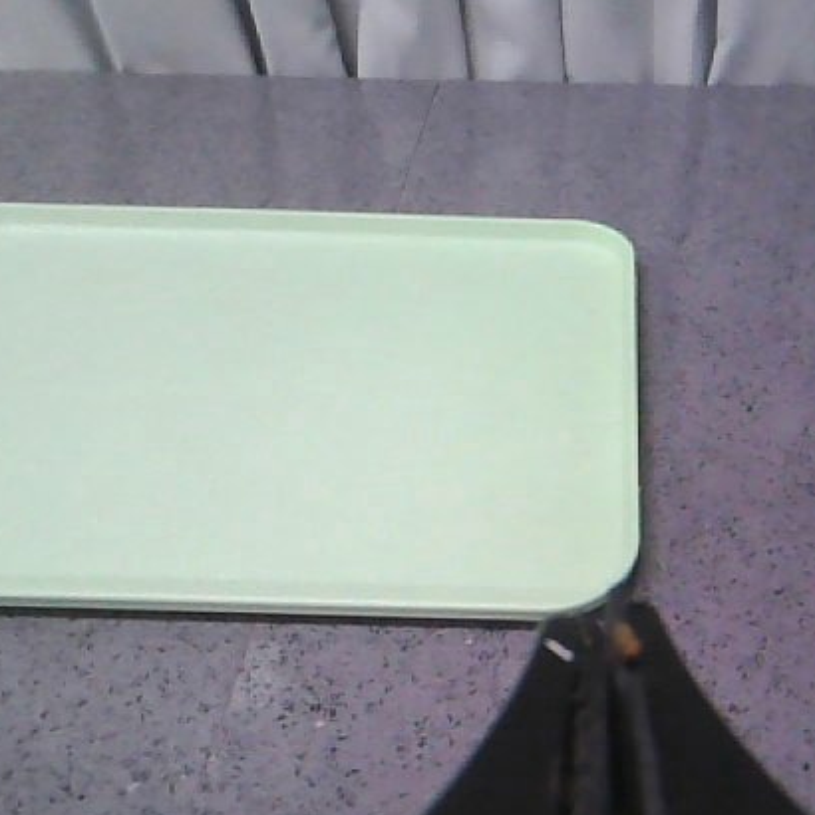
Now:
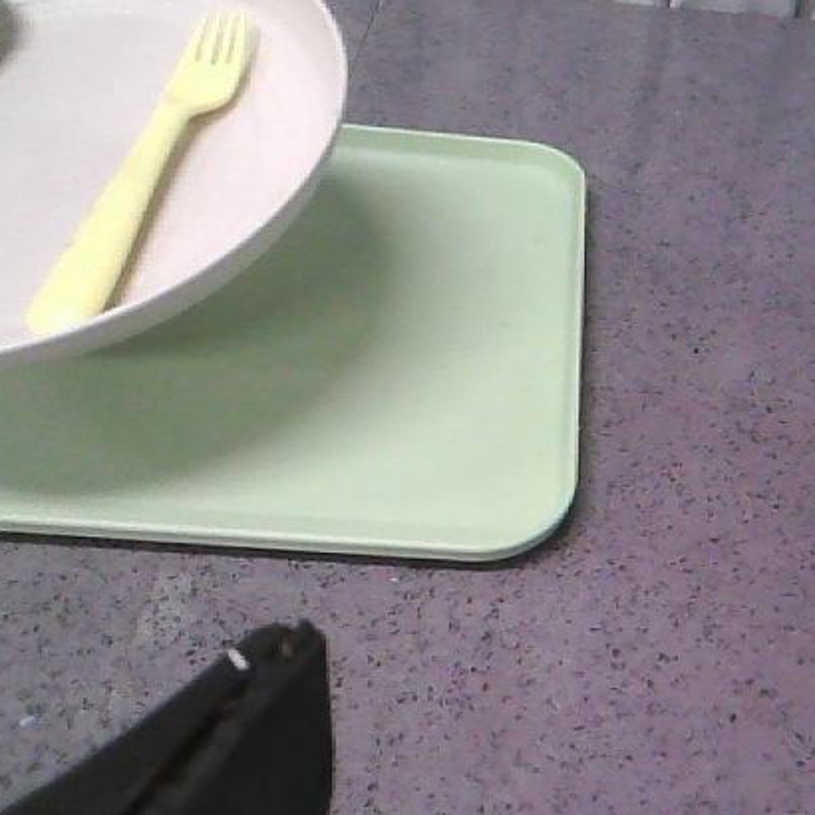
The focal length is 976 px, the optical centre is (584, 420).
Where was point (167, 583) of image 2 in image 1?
[258, 652]
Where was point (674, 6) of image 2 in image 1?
[712, 84]
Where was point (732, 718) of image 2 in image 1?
[805, 767]
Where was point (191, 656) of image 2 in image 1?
[283, 721]
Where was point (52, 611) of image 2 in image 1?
[153, 682]
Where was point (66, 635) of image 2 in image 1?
[166, 704]
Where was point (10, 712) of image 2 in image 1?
[118, 779]
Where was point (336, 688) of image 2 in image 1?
[420, 748]
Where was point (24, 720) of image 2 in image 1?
[131, 786]
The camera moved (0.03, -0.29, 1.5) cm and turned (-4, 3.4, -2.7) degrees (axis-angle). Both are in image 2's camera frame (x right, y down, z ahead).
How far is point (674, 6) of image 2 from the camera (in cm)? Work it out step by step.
Same point in image 1: (712, 84)
Lens distortion: small
With the camera's turn undone = (712, 84) rotated by (4, -3.4, 2.7) degrees = (674, 14)
Parallax in y = 14 - 6 = 8 px, too small to triangulate
Depth ≈ 67.3 cm
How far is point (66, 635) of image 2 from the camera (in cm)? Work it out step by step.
Same point in image 1: (166, 704)
Lens distortion: small
With the camera's turn undone = (166, 704) rotated by (4, -3.4, 2.7) degrees = (92, 617)
Parallax in x = 92 - 66 = 26 px
Pixels from centre = 92 - 584 = -492 px
Depth = (focal length * move right - pixels from centre * move ahead) / parallax = (976 * 0.03 - (-492) * 1.5) / 26 = (29.28 - (-738)) / 26 = 767.28 / 26 = 29.5 cm
